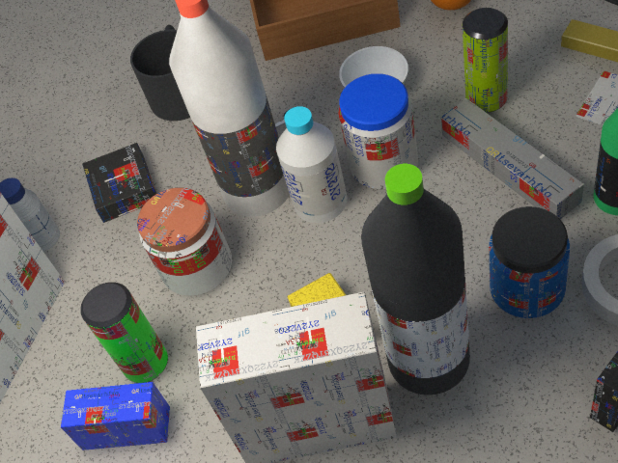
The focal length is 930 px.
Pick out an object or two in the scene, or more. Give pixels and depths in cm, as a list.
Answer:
- bottle [418, 284]: 78.8 cm
- jar [184, 241]: 100.5 cm
- box [119, 182]: 117.1 cm

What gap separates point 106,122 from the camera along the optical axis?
127.8 centimetres

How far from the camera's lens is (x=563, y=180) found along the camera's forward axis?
1049 mm

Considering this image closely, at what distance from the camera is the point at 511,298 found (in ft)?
3.179

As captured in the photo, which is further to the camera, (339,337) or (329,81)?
(329,81)

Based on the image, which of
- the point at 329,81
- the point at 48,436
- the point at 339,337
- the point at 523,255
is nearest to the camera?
the point at 339,337

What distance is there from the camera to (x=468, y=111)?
3.716 ft

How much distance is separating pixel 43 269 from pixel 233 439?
1.114 ft

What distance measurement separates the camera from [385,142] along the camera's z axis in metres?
1.055

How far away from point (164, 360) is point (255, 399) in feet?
0.738

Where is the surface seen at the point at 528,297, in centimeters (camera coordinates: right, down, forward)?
(22.8, 6.9, 95.5)

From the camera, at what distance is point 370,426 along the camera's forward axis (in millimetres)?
914

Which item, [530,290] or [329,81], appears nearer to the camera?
[530,290]

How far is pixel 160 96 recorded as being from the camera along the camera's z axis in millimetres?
1221

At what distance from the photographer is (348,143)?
1085 mm

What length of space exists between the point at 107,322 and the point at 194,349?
0.146 meters

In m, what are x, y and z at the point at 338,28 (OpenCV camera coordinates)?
(0.040, -0.279, 1.272)

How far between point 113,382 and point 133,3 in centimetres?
63.8
